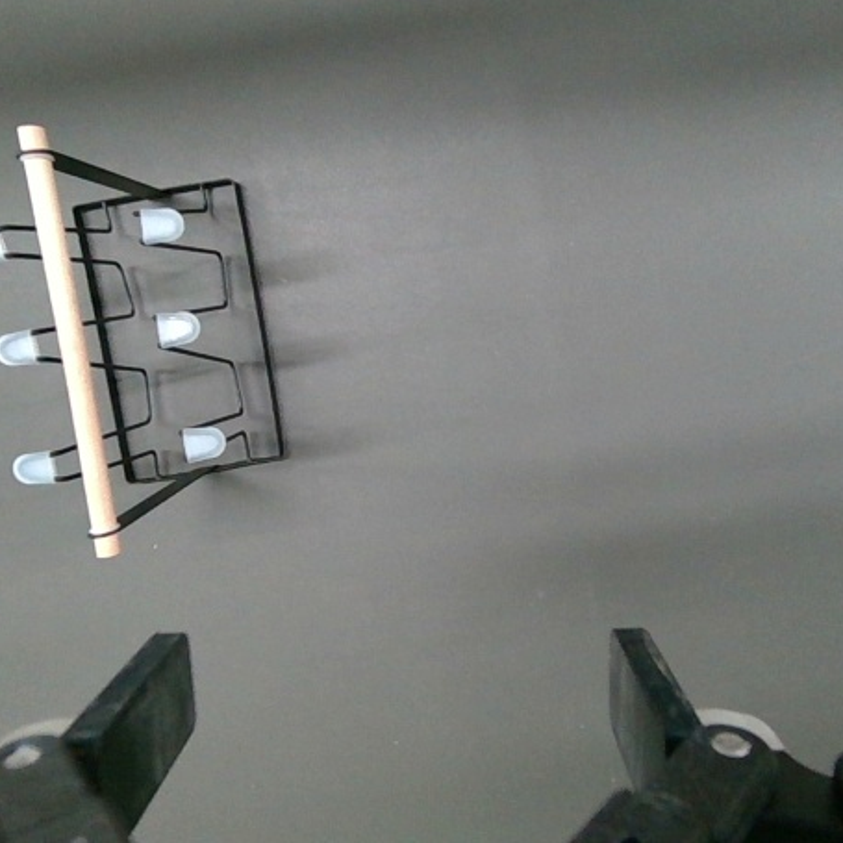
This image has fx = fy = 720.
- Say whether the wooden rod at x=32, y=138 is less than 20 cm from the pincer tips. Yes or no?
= no
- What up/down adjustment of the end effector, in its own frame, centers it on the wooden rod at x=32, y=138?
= up by 18.7 cm
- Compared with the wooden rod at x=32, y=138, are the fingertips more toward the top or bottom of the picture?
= bottom
